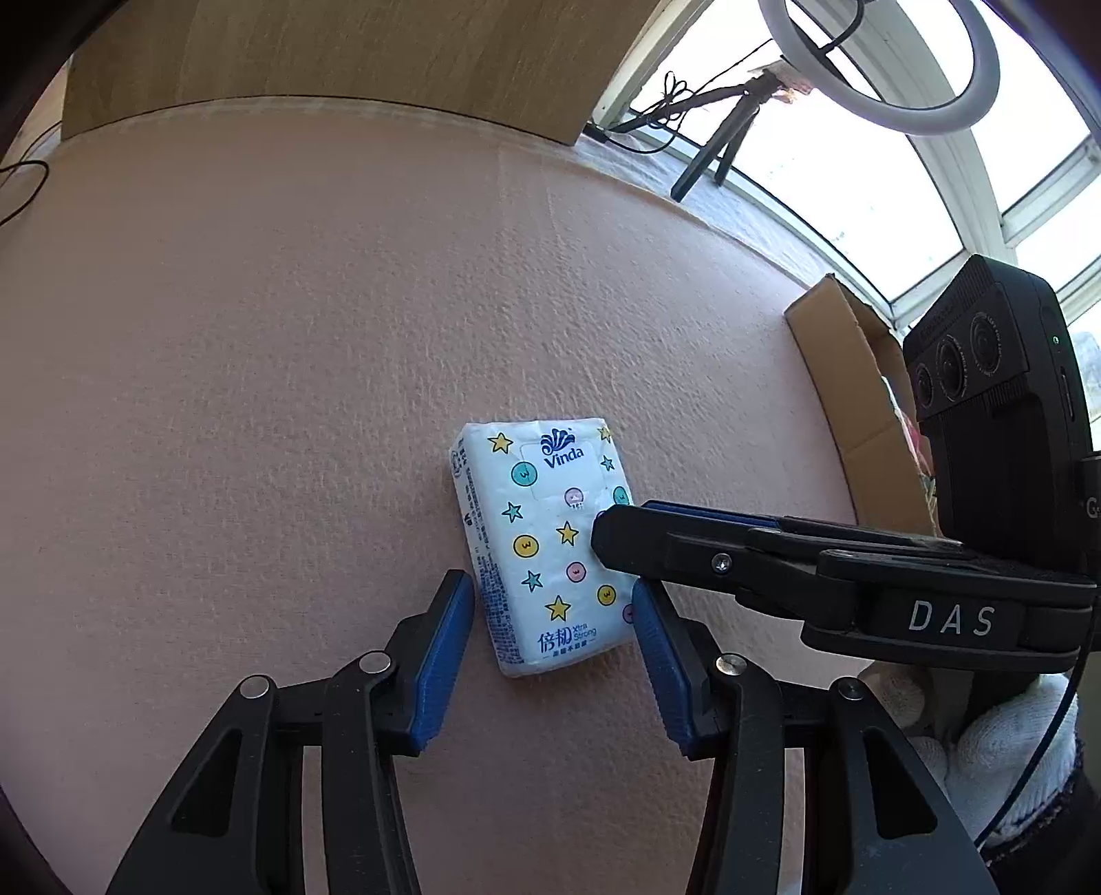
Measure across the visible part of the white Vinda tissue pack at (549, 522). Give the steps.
Real span ≈ 7.2 cm
Edges: (525, 421), (582, 660)
Apparent span = √((582 − 525)² + (660 − 421)²) = 246 px
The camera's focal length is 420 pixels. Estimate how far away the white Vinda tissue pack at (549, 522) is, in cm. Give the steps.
Depth = focal length × real span / apparent span = 420 × 7.2 / 246 = 12.3 cm
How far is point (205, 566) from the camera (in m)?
0.094
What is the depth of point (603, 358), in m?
0.198
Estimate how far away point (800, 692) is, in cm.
6.7
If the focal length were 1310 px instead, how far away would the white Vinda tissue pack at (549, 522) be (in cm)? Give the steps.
Depth = focal length × real span / apparent span = 1310 × 7.2 / 246 = 38.3 cm
